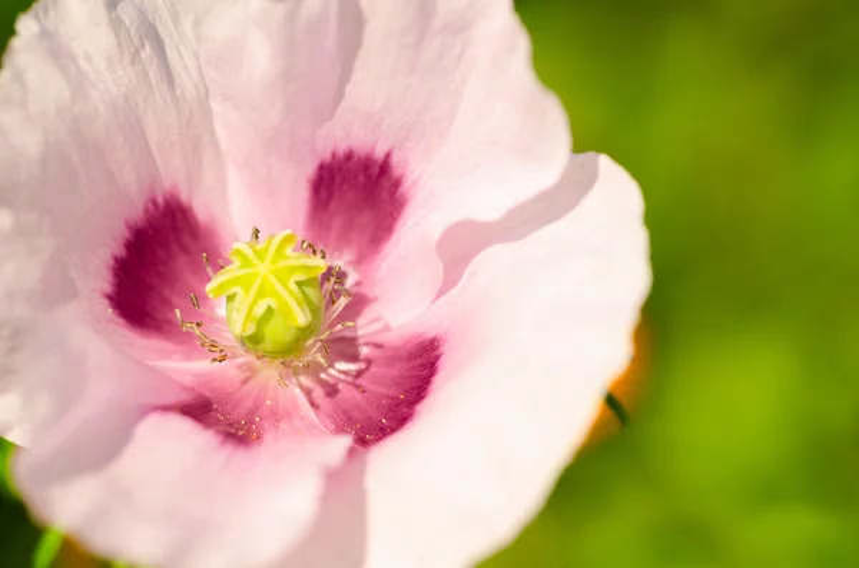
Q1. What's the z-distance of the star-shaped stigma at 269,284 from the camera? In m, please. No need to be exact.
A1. 0.21 m.

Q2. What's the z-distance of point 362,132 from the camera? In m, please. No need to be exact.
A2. 0.22 m.

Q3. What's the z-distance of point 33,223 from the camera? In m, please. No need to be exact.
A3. 0.20 m.

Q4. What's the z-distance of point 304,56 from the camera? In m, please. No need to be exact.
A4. 0.21 m.

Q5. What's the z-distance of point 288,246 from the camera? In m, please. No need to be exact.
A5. 0.22 m.

